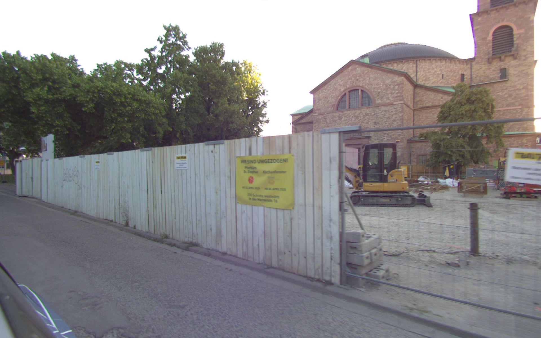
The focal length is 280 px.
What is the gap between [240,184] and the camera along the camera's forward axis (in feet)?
15.5

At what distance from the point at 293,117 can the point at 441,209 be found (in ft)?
214

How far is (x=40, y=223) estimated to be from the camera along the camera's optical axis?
338 inches

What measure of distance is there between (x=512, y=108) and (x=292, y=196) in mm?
59311

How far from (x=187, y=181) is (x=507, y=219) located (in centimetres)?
906

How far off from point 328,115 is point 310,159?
4919 centimetres

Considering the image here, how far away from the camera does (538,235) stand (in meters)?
6.01

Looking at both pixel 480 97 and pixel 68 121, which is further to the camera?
pixel 480 97

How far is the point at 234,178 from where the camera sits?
4.82 metres

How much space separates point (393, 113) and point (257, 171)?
45086 millimetres

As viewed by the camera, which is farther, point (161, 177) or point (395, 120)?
point (395, 120)

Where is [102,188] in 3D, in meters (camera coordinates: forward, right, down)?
(8.78, -5.11, 0.60)

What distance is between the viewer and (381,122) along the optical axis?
148 feet

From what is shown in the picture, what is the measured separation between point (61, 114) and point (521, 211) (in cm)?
2348

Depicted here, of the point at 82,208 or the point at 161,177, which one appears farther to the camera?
the point at 82,208

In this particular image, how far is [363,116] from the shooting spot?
154 feet

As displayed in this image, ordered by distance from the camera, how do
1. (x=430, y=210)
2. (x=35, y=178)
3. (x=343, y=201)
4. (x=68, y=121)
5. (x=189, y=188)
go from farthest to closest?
(x=68, y=121) → (x=35, y=178) → (x=430, y=210) → (x=189, y=188) → (x=343, y=201)

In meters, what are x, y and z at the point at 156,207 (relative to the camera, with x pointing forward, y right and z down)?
(6.47, -2.53, 0.88)

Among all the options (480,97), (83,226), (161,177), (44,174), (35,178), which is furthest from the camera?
(480,97)

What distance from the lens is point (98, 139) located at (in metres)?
21.7

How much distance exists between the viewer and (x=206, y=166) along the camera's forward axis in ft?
17.4

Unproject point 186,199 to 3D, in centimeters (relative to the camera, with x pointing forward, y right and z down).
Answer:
(573, -162, 63)

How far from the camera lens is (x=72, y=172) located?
420 inches
